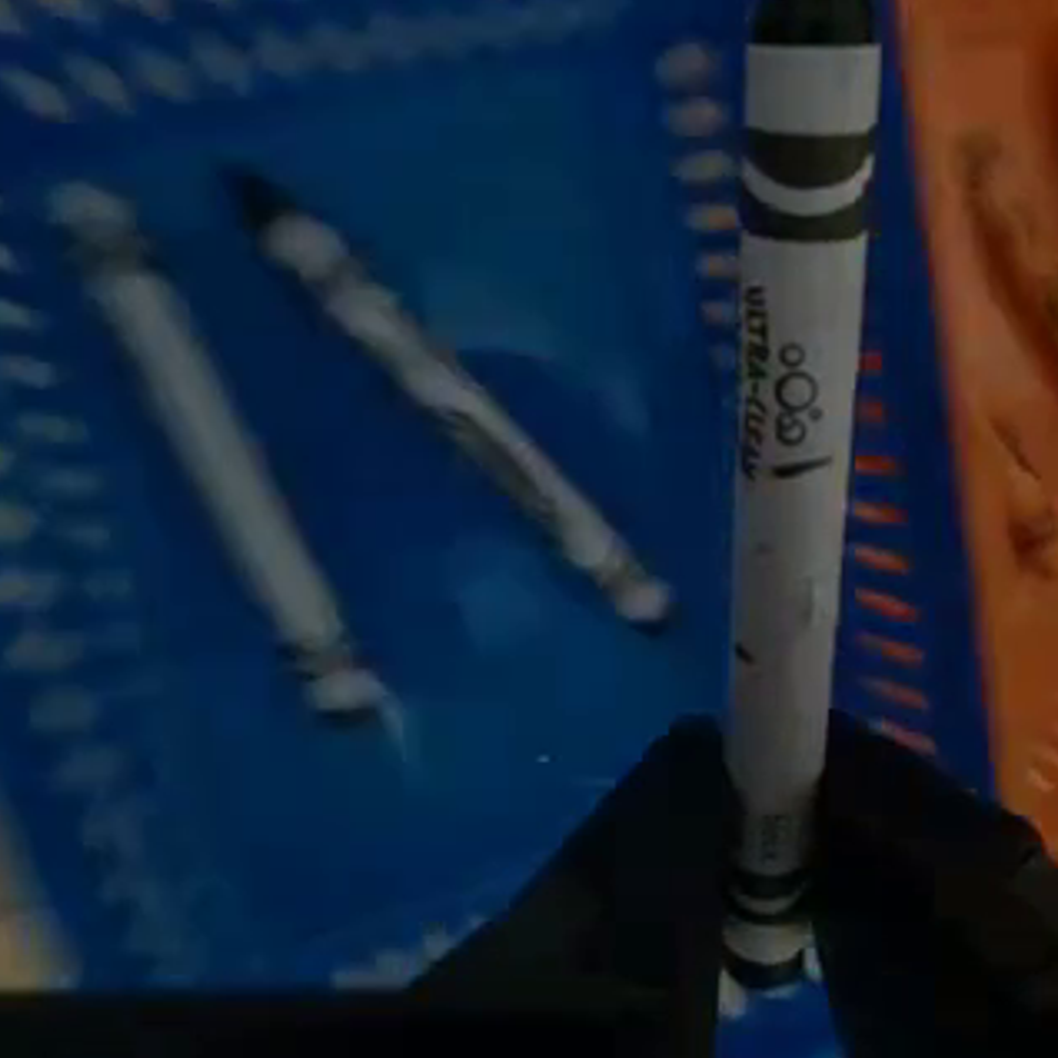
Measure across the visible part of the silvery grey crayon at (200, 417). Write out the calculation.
Physical span: about 8.2 cm
Endpoints: (74, 184), (360, 711)
Span in the image = sqrt((360 - 74)^2 + (711 - 184)^2) = 600 px
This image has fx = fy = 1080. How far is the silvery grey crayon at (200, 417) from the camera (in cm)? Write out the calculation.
Depth = focal length * physical span / span in the image = 1080 * 8.2 / 600 = 14.8 cm
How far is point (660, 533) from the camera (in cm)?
18.3
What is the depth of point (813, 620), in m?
0.081
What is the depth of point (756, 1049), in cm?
15.0
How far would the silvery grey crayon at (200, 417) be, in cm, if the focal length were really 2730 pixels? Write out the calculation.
Depth = focal length * physical span / span in the image = 2730 * 8.2 / 600 = 37.3 cm
